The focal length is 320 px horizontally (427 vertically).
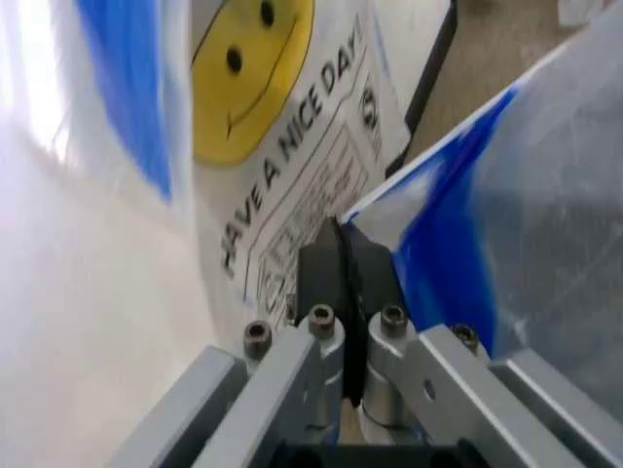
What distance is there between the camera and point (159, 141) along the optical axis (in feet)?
0.46

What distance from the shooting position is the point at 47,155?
0.630 feet

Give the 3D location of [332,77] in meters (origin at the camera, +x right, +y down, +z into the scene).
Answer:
(0.025, -0.121, 0.319)

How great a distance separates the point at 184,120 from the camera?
12.9 centimetres

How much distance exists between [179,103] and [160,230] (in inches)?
6.25

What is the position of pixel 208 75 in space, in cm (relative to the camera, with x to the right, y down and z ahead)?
(-7.1, -8.6, 22.4)

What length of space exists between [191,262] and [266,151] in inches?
4.10

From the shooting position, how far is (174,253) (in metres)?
0.28

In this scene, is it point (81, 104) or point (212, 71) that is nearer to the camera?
point (81, 104)

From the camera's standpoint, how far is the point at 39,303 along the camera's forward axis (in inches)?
8.19

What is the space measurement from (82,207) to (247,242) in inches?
5.30

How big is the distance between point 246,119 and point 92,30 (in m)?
0.13

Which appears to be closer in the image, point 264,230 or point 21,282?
point 21,282

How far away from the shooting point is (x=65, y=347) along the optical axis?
227 millimetres

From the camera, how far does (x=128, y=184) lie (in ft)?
0.72

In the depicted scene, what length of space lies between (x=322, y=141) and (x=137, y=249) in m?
0.19

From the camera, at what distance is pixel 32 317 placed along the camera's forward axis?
8.14 inches

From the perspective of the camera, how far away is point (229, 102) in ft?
0.80

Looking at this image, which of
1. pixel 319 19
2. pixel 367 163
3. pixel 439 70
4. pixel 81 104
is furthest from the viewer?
pixel 439 70

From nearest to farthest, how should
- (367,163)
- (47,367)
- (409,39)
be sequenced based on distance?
(47,367) < (367,163) < (409,39)

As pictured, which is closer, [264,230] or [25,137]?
[25,137]

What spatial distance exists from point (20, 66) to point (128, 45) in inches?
3.76

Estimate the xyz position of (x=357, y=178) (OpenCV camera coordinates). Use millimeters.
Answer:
(60, -52, 383)
